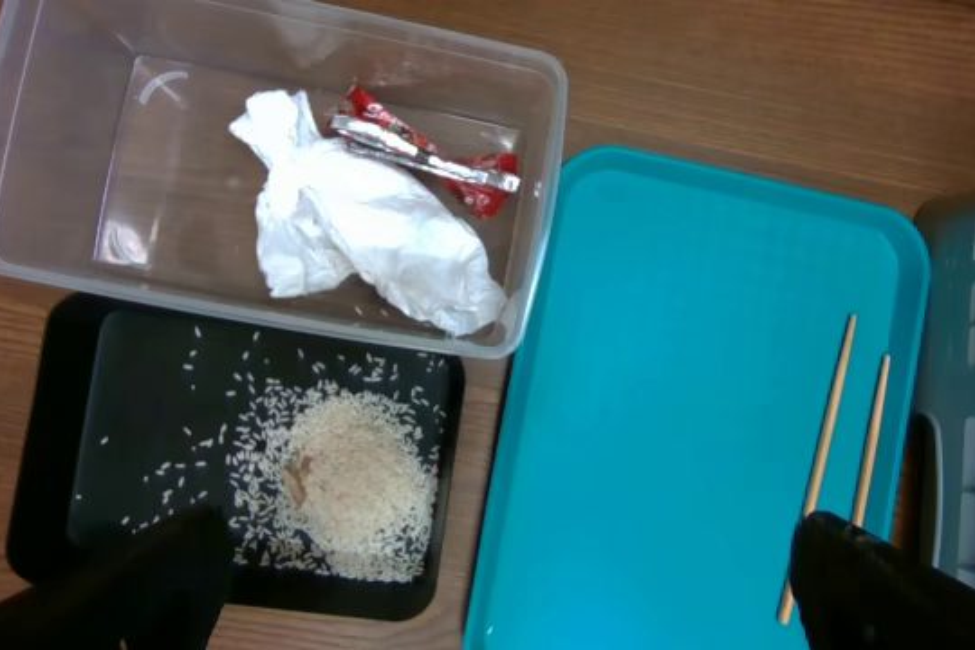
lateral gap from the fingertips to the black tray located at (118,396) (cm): 28 to the left
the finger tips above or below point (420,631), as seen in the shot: above
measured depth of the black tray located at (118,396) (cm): 41
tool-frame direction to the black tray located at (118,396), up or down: down
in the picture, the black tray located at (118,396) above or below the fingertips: above
